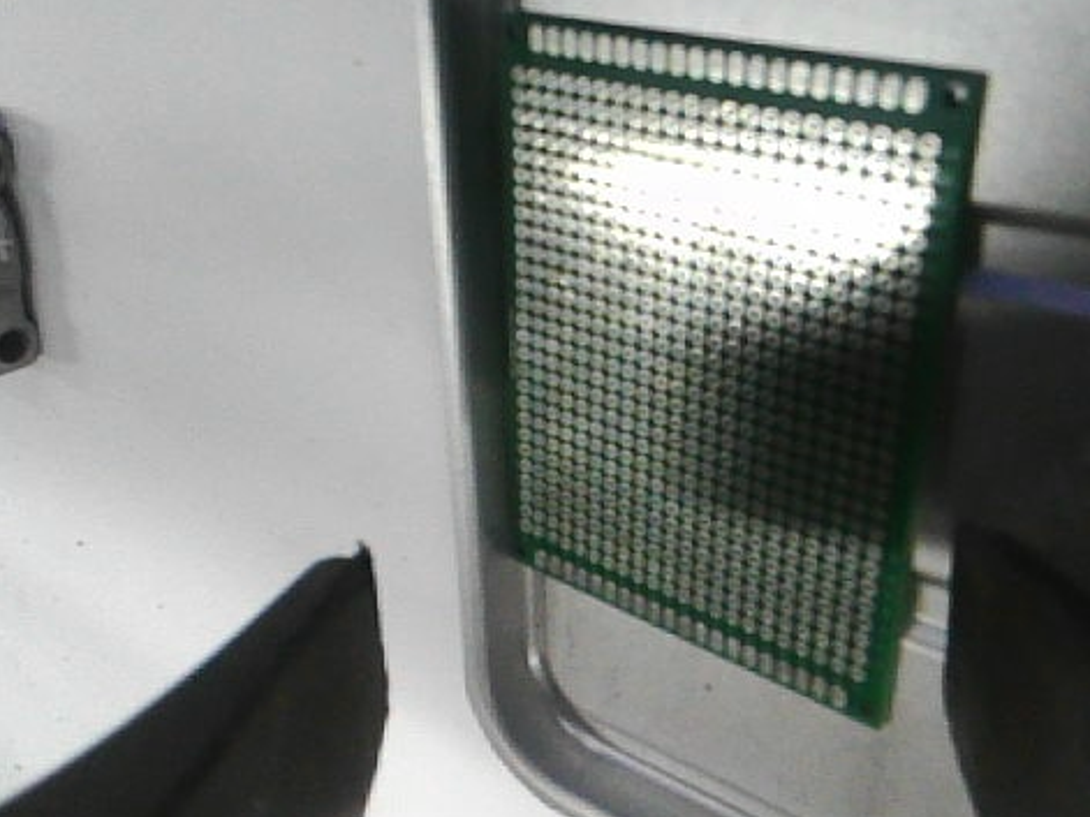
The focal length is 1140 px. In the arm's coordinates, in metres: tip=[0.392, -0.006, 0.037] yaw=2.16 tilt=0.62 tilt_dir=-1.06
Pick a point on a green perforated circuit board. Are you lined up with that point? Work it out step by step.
Green perforated circuit board: pixel (737, 211)
Spot straight below the gripper: (801, 526)
Gap right in the image ≈ -0.008 m
Gap up in the image ≈ 0.038 m
Image right, in the arm's axes = (cos(yaw), sin(yaw)) = (cos(2.16), sin(2.16)) = (-0.556, 0.831)
Image up, in the arm's axes = (-sin(yaw), cos(yaw)) = (-0.831, -0.556)
Move = gap right * image right + gap up * image up = -0.008 * (-0.556, 0.831) + 0.038 * (-0.831, -0.556) = (-0.027, -0.028) m
New position = tip + move = (0.392, -0.006) + (-0.027, -0.028) = (0.365, -0.034) m
Length of the move = sqrt((-0.027)^2 + (-0.028)^2) = 0.039 m
Lined up (within 0.02 m)? 0.039 >= 0.02, so no
